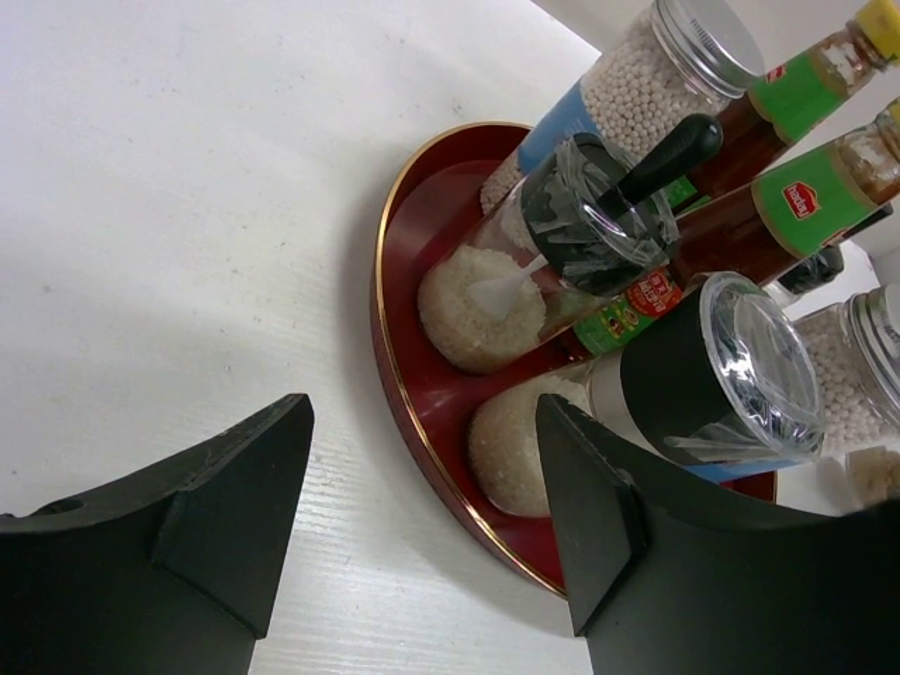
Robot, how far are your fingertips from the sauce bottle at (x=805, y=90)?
I estimate 27.0 cm.
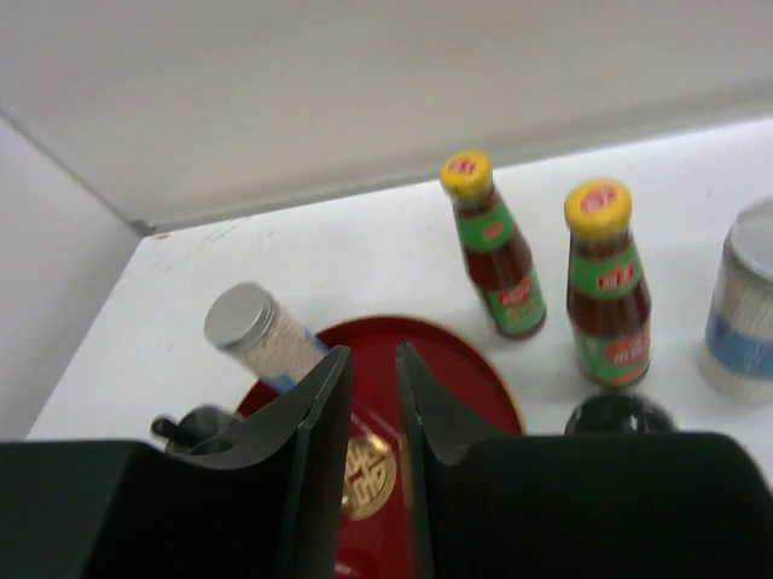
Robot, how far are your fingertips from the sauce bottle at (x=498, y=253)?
I estimate 21.5 cm.
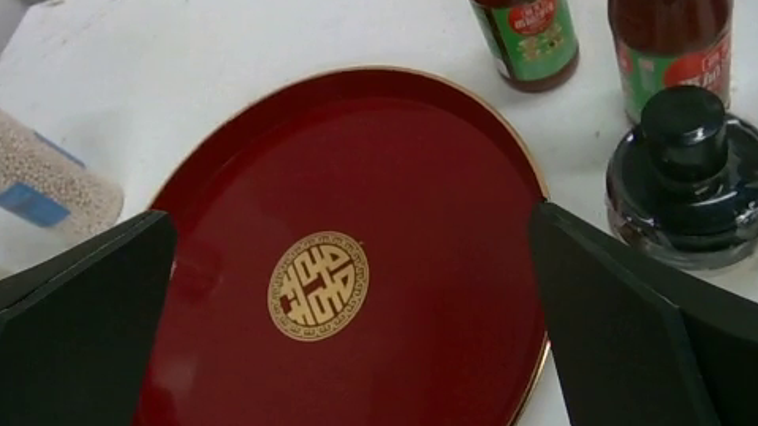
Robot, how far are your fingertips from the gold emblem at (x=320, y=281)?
I estimate 24.6 cm.
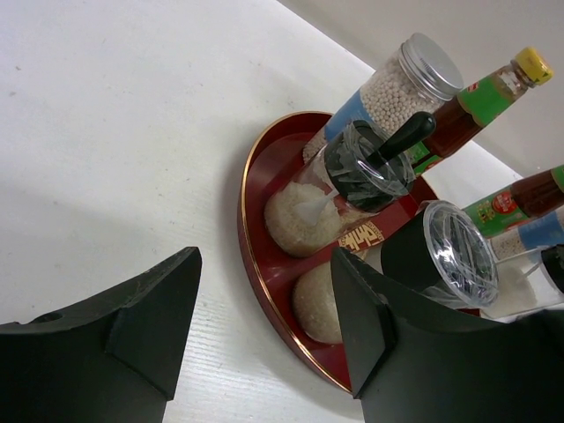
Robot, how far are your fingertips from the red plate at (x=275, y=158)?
I estimate 20.3 cm.
